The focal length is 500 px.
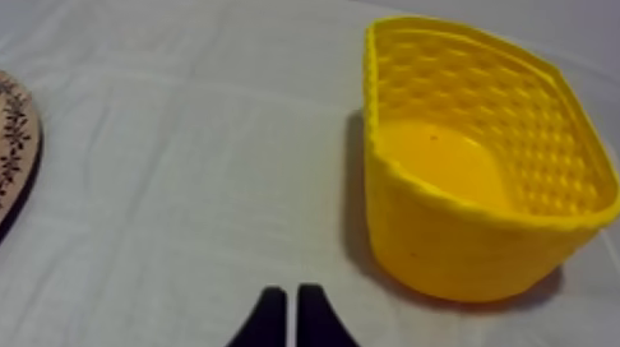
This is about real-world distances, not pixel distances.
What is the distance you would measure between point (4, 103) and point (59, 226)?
0.146 m

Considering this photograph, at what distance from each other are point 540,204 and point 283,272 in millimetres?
210

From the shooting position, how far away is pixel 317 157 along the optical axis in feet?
1.292

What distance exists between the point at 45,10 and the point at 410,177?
48.1 centimetres

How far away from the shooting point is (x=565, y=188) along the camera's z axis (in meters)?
0.341

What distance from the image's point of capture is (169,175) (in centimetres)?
35.2

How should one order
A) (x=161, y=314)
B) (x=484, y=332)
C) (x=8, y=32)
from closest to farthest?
(x=161, y=314)
(x=484, y=332)
(x=8, y=32)

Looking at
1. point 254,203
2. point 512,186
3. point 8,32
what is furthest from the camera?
point 8,32

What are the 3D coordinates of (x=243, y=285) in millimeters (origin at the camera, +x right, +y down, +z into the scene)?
(-41, 68, 298)

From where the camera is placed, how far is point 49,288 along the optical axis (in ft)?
0.875

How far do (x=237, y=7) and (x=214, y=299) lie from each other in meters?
0.381

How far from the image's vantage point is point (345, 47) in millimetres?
526

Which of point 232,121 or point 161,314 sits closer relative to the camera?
point 161,314

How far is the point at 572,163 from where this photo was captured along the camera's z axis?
341 mm

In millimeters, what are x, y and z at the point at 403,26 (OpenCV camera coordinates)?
(75, -118, 380)

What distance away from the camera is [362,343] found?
0.281m

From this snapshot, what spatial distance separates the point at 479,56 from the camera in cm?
40.4

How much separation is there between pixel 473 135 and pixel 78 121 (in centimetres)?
34.9

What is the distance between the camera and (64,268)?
279mm

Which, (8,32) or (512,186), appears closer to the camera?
(512,186)

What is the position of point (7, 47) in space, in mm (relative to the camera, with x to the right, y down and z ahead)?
(-316, -134, 437)

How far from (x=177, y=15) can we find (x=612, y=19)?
22.70 inches

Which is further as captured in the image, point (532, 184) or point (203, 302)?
point (532, 184)
